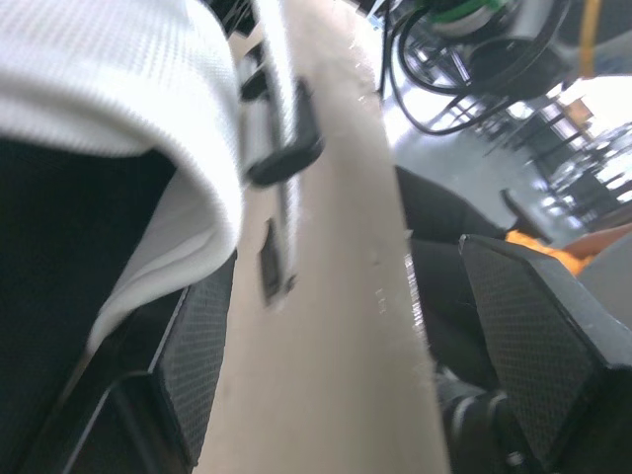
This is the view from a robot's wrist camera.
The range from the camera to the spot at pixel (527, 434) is 0.070 metres.
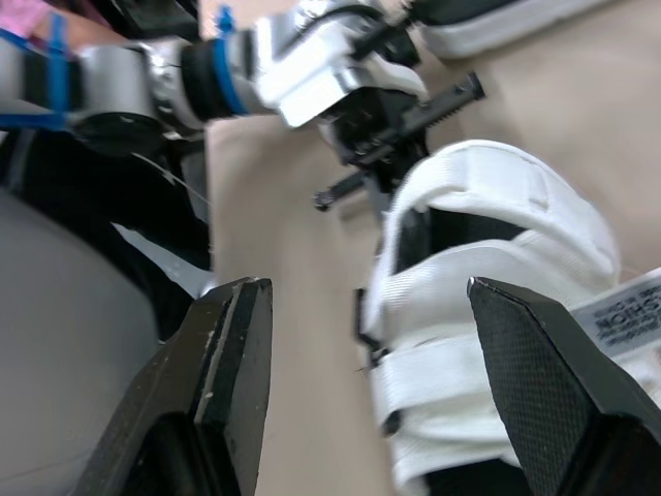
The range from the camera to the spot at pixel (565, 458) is 0.063 metres.
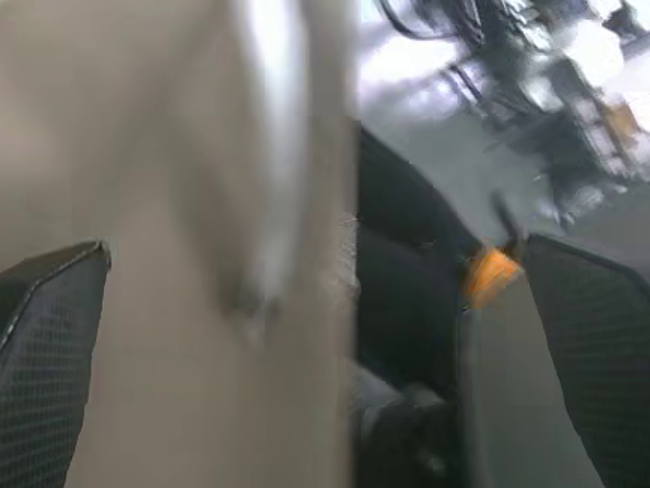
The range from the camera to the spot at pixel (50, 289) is 0.073 metres.
